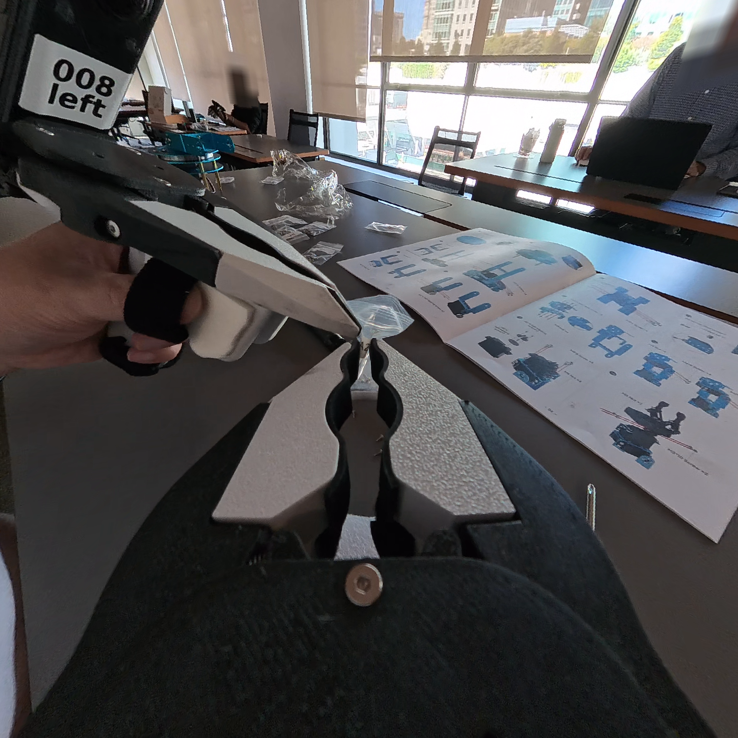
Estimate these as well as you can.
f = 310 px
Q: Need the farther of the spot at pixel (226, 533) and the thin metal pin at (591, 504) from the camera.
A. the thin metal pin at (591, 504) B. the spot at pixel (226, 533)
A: A.
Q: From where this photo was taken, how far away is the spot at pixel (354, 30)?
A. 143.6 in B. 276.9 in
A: A.
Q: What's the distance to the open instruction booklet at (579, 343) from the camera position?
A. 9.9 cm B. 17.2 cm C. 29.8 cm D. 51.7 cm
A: C.
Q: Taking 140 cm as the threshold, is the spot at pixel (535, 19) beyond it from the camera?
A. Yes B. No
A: A.
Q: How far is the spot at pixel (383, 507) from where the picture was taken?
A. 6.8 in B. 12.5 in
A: A.
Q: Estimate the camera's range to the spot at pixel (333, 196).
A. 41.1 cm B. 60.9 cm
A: B.
